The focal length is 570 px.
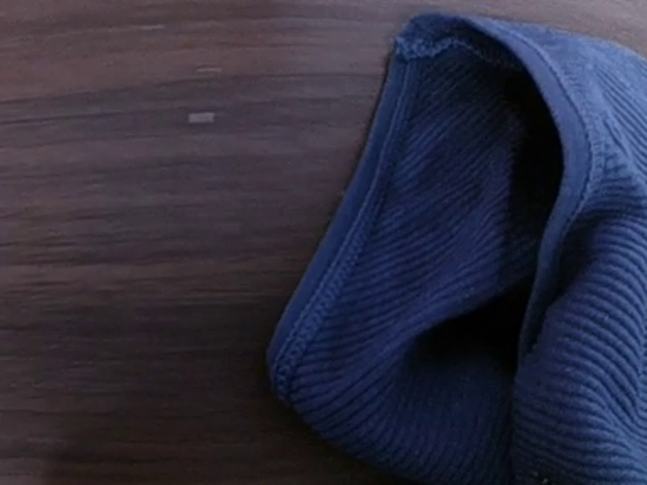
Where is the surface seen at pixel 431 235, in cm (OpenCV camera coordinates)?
(2.2, -0.1, 11.8)

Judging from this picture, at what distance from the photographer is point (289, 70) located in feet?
0.44

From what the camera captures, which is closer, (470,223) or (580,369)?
(580,369)

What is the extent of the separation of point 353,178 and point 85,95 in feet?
0.21

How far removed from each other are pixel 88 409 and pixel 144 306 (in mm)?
24

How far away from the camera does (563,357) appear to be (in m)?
0.09

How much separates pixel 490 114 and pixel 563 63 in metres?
0.02

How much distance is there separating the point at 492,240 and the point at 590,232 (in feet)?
0.07

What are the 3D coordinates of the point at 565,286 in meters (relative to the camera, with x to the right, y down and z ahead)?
(0.046, 0.008, 0.103)

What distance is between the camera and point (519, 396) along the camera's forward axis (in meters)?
0.10

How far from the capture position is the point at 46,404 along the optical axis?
103 mm

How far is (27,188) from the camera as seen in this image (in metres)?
0.11

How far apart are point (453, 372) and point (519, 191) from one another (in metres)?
0.04

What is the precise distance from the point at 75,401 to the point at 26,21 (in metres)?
0.09

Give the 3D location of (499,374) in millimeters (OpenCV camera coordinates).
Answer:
(36, 27, 111)

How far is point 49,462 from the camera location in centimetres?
10.0

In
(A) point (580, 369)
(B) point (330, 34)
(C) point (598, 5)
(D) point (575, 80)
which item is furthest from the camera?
(C) point (598, 5)

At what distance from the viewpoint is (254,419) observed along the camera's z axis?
0.11 metres

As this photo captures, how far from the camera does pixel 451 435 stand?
0.10 metres

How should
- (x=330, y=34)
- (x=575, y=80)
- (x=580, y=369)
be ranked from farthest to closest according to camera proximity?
(x=330, y=34), (x=575, y=80), (x=580, y=369)

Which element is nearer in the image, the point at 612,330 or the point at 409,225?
the point at 612,330

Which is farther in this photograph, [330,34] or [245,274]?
[330,34]

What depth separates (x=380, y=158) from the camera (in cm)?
12.8
